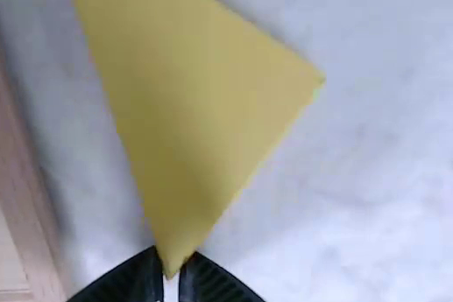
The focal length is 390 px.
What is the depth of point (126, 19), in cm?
9.2
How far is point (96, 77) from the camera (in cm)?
9.8
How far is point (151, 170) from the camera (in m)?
0.109
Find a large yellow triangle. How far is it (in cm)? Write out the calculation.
Location: (206, 91)
Opposite edges: (120, 135), (316, 70)
Size in pixels = sqrt((316 - 120)^2 + (135 - 70)^2) = 206 px
Actual size ≈ 5.1 cm
Distance = focal length * actual size / size in pixels = 390 * 5.1 / 206 = 9.7 cm
